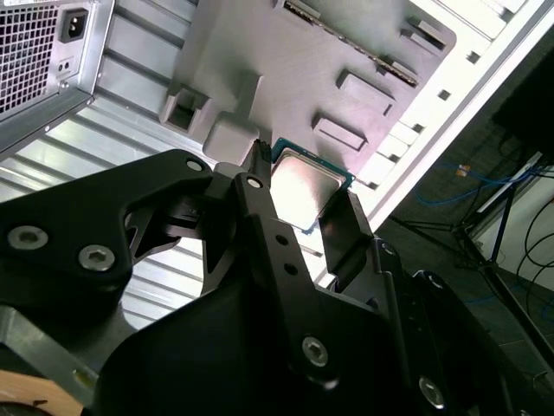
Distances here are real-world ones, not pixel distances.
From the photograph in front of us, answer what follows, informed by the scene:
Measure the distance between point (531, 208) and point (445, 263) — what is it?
0.445 meters

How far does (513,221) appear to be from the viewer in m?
1.301

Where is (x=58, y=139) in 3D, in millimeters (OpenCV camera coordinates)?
(-238, -72, 371)

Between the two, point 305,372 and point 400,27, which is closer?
point 305,372

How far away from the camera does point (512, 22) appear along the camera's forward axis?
30.5 cm

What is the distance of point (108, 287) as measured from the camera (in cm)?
6.3

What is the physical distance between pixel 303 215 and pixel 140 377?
11.1 cm

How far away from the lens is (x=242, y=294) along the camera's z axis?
0.260 feet

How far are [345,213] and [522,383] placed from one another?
3.12 inches

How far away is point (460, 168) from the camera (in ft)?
4.353

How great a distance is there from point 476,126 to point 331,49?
1.154 metres

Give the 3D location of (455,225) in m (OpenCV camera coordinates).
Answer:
(0.709, 0.081, 1.344)

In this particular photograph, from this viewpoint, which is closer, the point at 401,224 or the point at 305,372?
the point at 305,372

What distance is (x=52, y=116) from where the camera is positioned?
279 millimetres

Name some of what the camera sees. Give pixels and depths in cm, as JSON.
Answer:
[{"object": "power inlet", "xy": [73, 25], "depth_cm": 27.2}, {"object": "grey moulded tray", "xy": [286, 77], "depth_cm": 32.7}, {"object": "cpu", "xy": [310, 184], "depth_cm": 14.9}]

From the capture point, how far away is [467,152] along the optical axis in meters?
1.294

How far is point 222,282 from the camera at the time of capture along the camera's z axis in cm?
10.3

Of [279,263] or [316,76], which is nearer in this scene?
[279,263]
